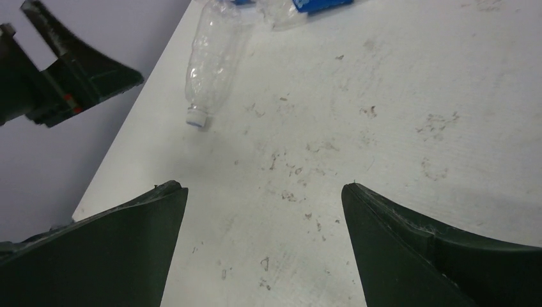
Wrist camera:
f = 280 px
Question: I'd like the distance from the camera to the white cap.
Options: 25.8 in | 17.1 in
Answer: 17.1 in

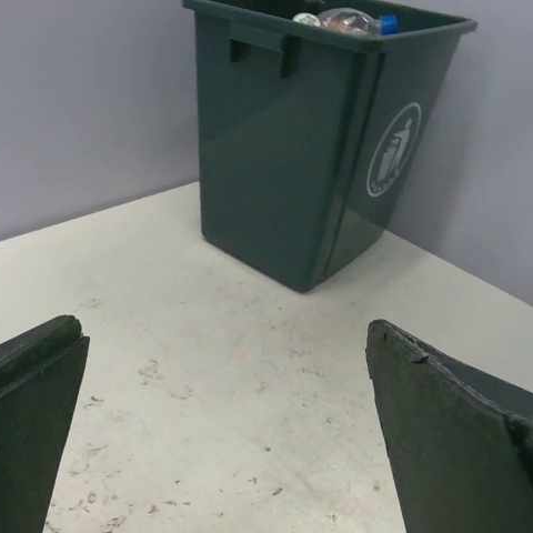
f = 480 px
Question: I'd like the distance from the camera to the dark bin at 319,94.
Options: 2.2 in | 20.1 in | 9.6 in | 4.6 in
Answer: 20.1 in

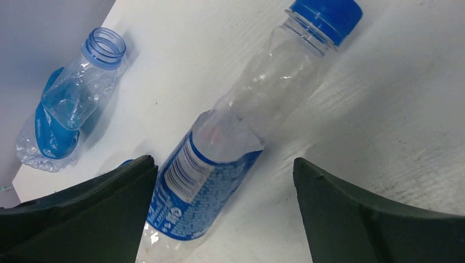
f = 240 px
Question: I'd like the distance from the camera to the blue cap at 333,15.
Options: 4.0 in | 7.1 in | 22.1 in | 12.5 in
Answer: 4.0 in

